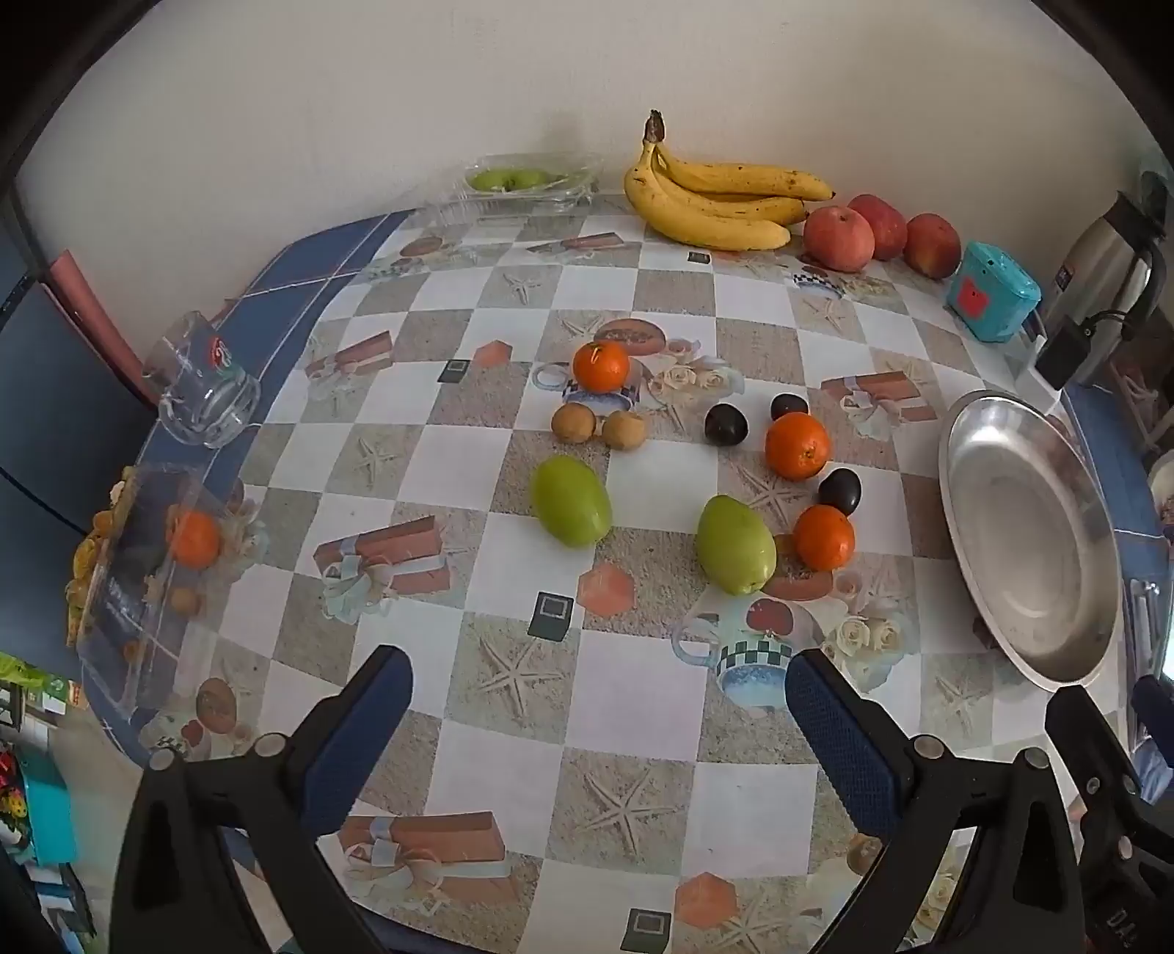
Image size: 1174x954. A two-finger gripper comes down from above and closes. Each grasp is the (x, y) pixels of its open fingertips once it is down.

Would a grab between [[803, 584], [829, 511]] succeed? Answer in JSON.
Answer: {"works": true}

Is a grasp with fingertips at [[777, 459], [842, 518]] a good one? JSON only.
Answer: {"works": false, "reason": "slips"}

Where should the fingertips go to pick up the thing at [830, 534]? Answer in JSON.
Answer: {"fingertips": [[781, 509], [851, 583]]}

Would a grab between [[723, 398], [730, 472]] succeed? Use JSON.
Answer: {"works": true}

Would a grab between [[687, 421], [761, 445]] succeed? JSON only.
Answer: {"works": false, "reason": "blocked"}

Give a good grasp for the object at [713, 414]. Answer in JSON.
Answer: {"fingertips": [[718, 479], [729, 393]]}

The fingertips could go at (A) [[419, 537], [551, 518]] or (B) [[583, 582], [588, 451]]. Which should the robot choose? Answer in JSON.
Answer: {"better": "B", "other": "finger_hits_object"}

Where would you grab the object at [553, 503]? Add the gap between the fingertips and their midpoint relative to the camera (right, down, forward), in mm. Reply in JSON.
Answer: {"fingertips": [[519, 525], [627, 498]], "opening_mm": 61, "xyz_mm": [-12, -3, 249]}

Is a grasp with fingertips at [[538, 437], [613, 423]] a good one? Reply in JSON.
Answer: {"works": false, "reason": "blocked"}

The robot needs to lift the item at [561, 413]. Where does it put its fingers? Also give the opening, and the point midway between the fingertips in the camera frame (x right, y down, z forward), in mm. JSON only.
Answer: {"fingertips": [[550, 451], [596, 408]], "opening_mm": 42, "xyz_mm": [-13, -54, 278]}

